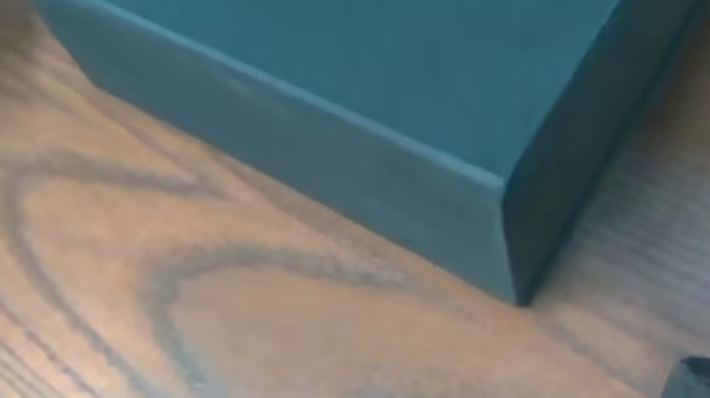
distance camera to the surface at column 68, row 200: 0.357 m
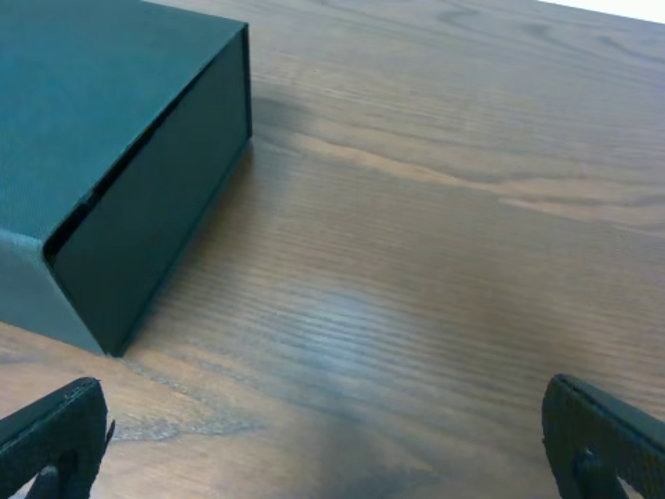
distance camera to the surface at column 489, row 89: 0.386 m
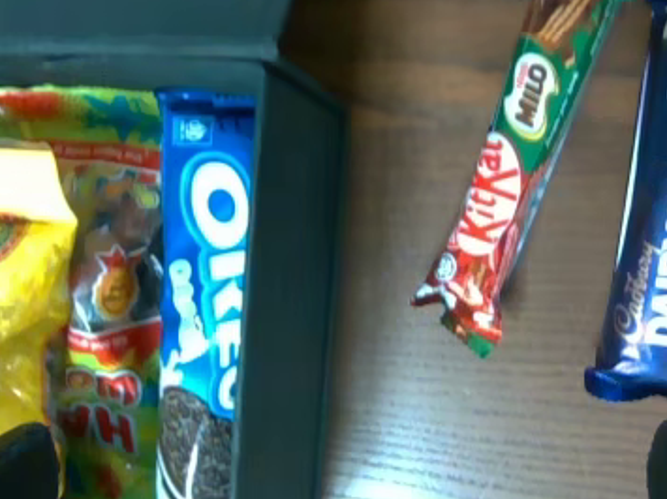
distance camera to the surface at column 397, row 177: 0.237 m
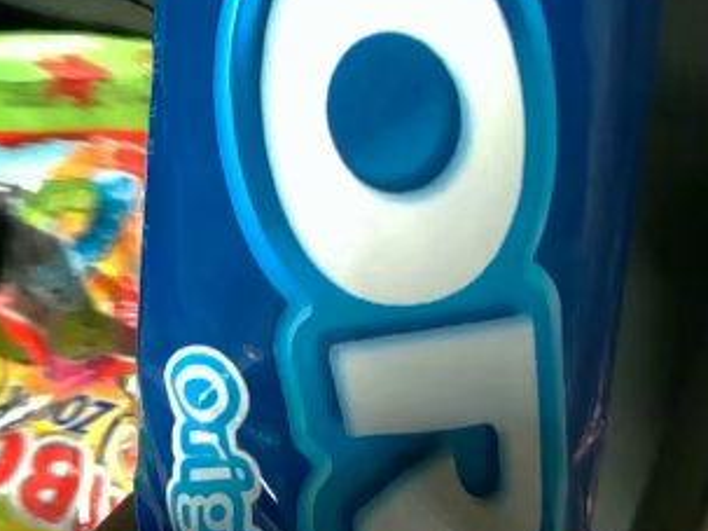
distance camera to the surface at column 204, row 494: 0.060 m
